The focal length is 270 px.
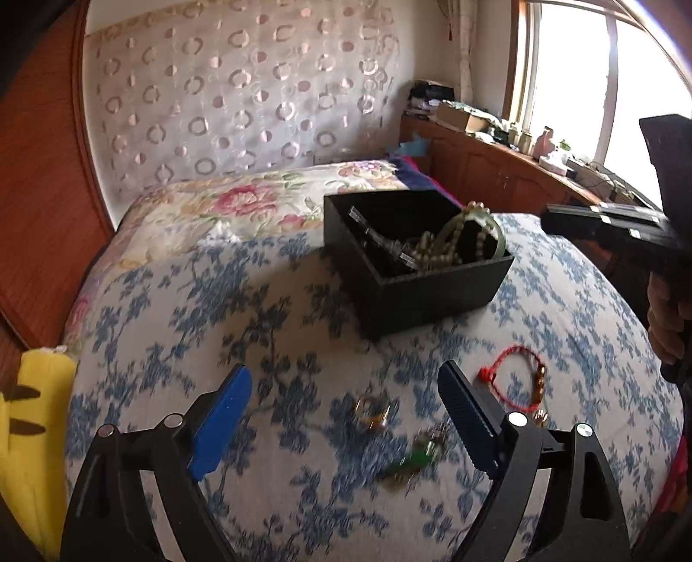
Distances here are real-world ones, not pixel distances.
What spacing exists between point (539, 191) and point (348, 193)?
4.379ft

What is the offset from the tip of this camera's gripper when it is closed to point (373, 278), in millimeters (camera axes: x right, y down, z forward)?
(17, -44, 29)

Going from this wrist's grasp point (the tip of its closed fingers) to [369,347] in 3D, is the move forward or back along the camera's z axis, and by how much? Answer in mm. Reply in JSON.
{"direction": "forward", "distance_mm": 58}

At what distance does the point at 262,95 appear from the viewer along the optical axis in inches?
55.52

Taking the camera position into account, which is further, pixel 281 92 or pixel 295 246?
pixel 281 92

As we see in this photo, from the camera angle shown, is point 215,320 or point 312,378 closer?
point 312,378

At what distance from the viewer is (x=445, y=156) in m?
1.584

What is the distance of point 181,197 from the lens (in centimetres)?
98.4

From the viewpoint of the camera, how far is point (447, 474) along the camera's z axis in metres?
0.124

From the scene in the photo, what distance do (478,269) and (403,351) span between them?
0.268 feet

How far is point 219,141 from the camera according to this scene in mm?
1524

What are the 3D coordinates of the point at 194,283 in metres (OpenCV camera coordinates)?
(-0.146, -0.010, 0.228)

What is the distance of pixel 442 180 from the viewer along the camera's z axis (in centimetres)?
169.8

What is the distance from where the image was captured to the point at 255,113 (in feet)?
4.881

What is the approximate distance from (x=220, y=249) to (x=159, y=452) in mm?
249

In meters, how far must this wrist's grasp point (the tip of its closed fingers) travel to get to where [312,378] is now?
0.050

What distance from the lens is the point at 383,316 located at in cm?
17.6

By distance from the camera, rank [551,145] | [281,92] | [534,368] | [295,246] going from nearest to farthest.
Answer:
[534,368]
[295,246]
[551,145]
[281,92]

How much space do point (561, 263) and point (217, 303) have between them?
43.1 centimetres

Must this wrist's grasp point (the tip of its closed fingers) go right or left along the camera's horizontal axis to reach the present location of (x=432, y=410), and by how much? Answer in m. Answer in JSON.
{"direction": "right", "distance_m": 0.057}

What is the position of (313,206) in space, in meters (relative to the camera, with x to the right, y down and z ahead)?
(-0.121, -0.331, 0.968)

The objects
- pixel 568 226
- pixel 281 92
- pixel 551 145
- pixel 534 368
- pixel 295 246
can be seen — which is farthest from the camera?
pixel 281 92

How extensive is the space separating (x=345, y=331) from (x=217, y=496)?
0.484ft

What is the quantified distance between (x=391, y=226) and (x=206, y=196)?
3.509ft

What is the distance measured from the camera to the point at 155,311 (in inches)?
7.91

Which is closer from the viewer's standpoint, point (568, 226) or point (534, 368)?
point (568, 226)

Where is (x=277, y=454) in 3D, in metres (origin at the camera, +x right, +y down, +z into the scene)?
(-0.040, 0.094, 0.131)
